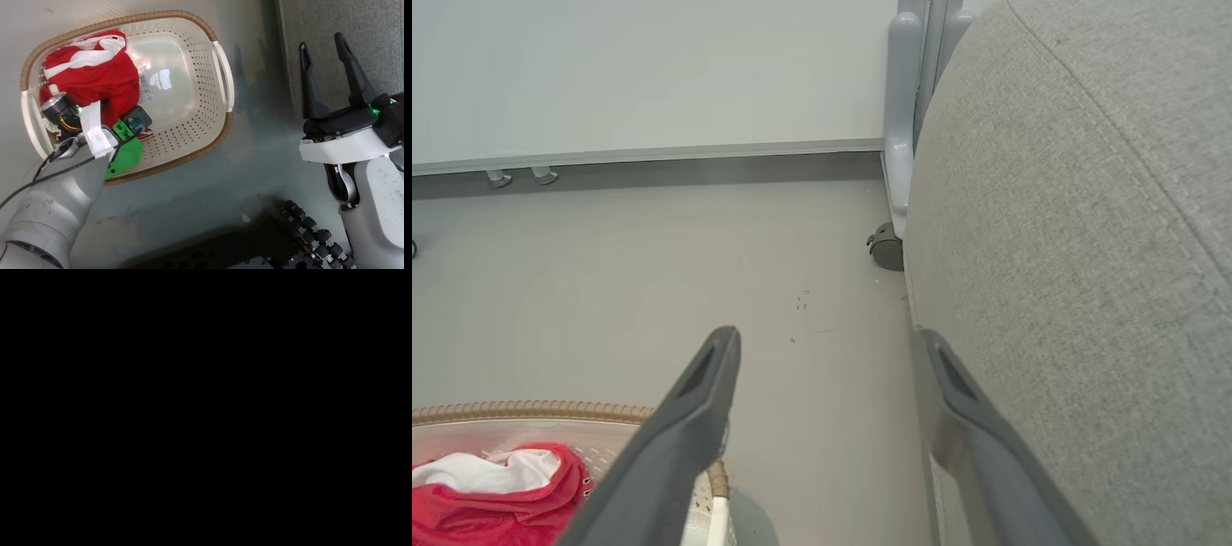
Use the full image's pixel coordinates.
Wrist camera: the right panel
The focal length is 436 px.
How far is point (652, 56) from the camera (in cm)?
55.4
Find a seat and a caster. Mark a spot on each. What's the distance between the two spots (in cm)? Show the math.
Seat: pixel (1127, 252), depth ≈ 13.5 cm
Caster: pixel (885, 249), depth ≈ 55.2 cm
Difference in the image plane ≈ 5.4 cm
Depth difference = 55.2 - 13.5 = 41.7 cm
Distance = sqrt(difference in the image plane^2 + depth difference^2) = sqrt(5.4^2 + 41.7^2) = 42.0 cm
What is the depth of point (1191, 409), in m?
0.11
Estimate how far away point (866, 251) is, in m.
0.59
